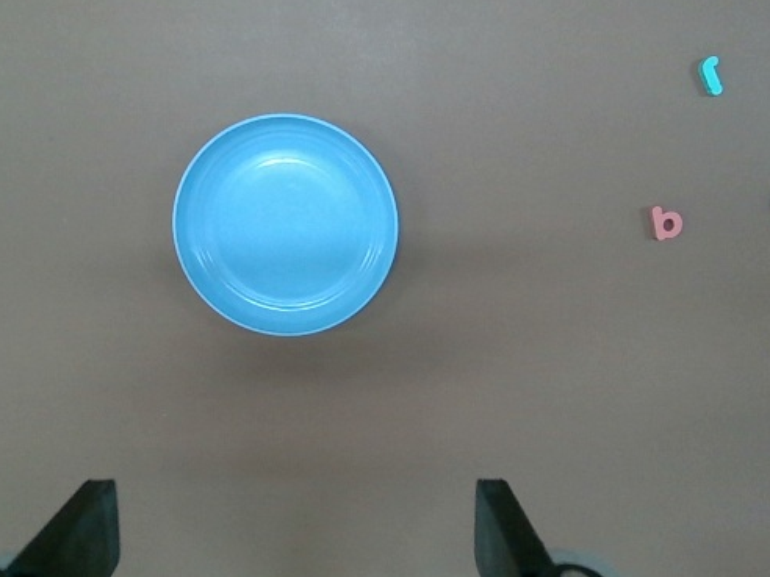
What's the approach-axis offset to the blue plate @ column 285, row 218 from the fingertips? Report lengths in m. 0.389
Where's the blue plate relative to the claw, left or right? left
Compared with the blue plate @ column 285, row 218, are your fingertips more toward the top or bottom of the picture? bottom
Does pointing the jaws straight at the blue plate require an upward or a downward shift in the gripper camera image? up
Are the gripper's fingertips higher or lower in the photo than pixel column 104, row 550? higher
